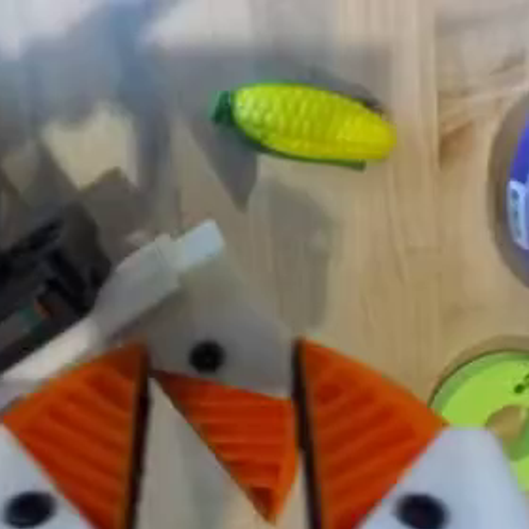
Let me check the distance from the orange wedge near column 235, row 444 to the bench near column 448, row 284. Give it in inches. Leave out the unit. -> 8.7
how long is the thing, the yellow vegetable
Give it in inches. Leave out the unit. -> 3.5
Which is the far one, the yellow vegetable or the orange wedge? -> yellow vegetable
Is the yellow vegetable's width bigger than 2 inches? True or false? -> False.
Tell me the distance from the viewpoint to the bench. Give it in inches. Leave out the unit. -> 15.2
